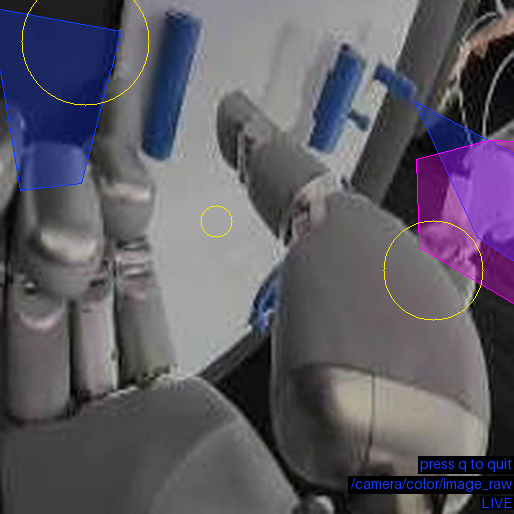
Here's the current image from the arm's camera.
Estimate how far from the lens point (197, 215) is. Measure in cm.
21.5 centimetres
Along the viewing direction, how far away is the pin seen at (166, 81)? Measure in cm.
12.5 centimetres
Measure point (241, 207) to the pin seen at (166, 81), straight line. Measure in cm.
13.5 centimetres
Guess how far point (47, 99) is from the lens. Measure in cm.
10.4 centimetres
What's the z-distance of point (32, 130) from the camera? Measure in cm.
10.5 centimetres
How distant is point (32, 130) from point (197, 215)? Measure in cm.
12.0 centimetres
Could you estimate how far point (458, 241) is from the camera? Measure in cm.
46.2 centimetres
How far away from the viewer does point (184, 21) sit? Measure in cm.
11.6 centimetres
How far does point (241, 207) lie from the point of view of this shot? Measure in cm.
25.5 centimetres
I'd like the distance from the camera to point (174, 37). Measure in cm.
11.8 centimetres
